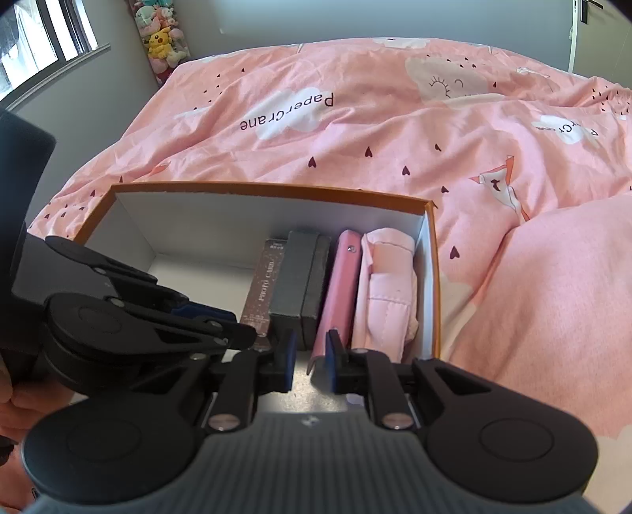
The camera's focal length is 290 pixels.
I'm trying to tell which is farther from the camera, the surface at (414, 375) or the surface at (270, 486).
The surface at (414, 375)

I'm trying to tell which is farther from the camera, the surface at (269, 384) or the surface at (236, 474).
The surface at (269, 384)

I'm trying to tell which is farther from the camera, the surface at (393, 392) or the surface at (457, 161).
The surface at (457, 161)

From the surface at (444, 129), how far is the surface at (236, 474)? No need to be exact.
Around 25 cm

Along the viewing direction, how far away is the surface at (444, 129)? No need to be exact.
Around 19 cm

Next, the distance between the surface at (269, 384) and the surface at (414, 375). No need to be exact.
Around 5 cm

